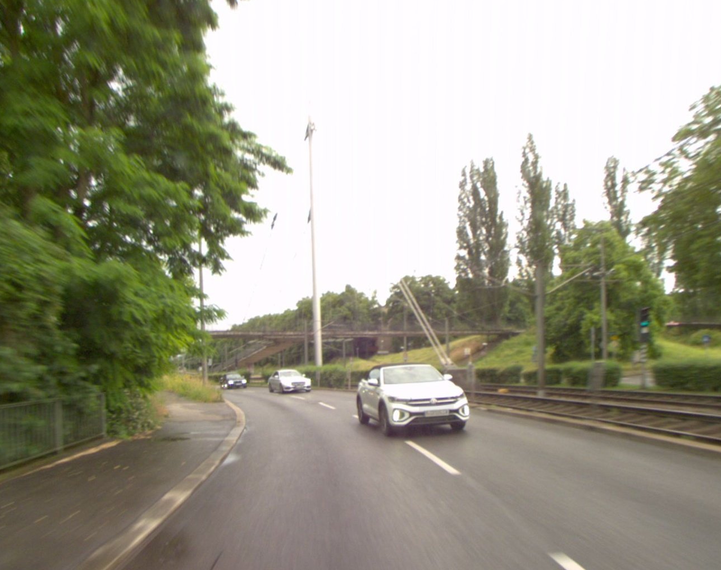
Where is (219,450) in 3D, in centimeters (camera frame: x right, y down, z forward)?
(-289, 336, 990)

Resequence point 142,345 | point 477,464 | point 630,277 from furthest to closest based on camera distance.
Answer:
point 630,277
point 142,345
point 477,464

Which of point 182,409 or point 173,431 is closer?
point 173,431

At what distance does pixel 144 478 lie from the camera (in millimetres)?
7278

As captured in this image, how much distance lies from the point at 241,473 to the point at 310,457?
1.54 m

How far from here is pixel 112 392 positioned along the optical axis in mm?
11180

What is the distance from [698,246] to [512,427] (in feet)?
76.0

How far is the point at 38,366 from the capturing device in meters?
9.10

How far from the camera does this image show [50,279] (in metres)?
7.97

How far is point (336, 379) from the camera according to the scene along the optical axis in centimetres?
3284

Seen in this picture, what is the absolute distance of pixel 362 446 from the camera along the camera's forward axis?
33.0 feet

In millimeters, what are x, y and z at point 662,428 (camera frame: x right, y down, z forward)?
(6673, 3207, 11212)

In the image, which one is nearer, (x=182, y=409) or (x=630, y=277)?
(x=182, y=409)

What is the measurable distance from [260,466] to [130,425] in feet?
17.2

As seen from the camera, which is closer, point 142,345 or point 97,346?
point 97,346

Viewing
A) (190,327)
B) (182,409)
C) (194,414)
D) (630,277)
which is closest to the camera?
(190,327)

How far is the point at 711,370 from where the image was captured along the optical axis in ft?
58.2

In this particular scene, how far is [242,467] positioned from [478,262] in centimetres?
7542

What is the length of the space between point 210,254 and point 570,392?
17.2 meters

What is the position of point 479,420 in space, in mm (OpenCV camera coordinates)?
(3111, 3583, 13165)

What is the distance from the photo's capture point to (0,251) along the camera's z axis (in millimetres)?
6939

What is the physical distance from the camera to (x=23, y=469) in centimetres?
726

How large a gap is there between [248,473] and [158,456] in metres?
2.42
